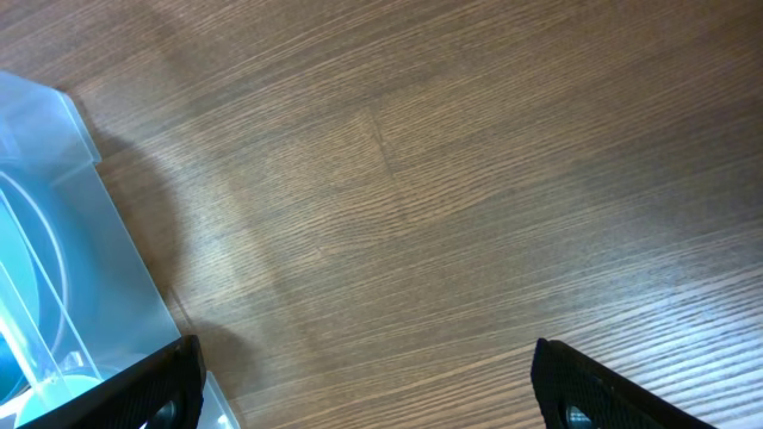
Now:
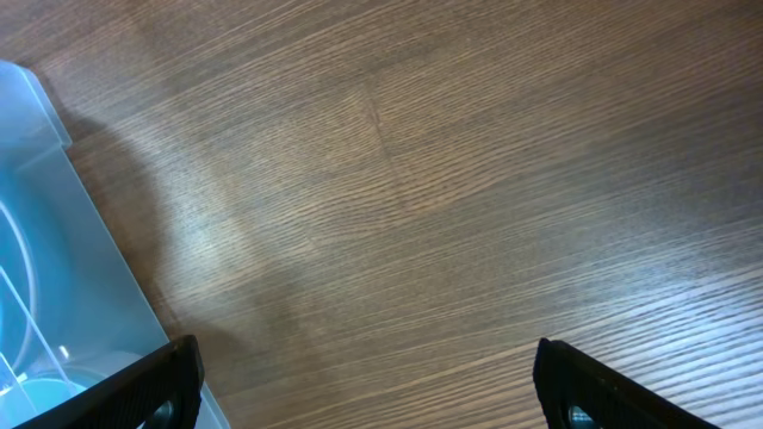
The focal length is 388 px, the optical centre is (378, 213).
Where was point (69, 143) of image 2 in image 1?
[99, 160]
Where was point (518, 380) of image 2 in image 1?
[512, 382]
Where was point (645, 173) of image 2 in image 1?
[626, 188]
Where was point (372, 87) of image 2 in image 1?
[376, 110]
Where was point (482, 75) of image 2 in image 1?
[475, 100]
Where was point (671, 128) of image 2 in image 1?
[648, 147]
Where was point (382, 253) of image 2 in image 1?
[384, 261]
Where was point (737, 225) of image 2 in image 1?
[711, 236]
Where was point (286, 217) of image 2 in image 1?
[296, 228]
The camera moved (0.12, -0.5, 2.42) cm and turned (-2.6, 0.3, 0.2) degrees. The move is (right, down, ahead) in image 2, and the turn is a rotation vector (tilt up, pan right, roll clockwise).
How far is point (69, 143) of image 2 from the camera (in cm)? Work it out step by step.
Match in image 1: (99, 160)
Lens distortion: small
With the camera's turn undone = (99, 160) rotated by (2.6, -0.3, -0.2) degrees = (94, 143)
Parallax in x = 94 - 69 = 25 px
Pixels from centre = 94 - 378 = -284 px
Depth = (focal length * move right - pixels from centre * move ahead) / parallax = (388 * 0.12 - (-284) * 2.42) / 25 = (46.56 - (-687.28)) / 25 = 733.84 / 25 = 29.4 cm
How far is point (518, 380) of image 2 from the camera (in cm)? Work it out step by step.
Match in image 1: (512, 382)
Lens distortion: small
With the camera's turn undone = (512, 382) rotated by (2.6, -0.3, -0.2) degrees = (508, 361)
Parallax in y = 361 - 380 = -19 px
Pixels from centre = 361 - 213 = 148 px
Depth = (focal length * move down - pixels from centre * move ahead) / parallax = (388 * (-0.5) - 148 * 2.42) / (-19) = (-194 - 358.16) / (-19) = -552.16 / (-19) = 29.1 cm
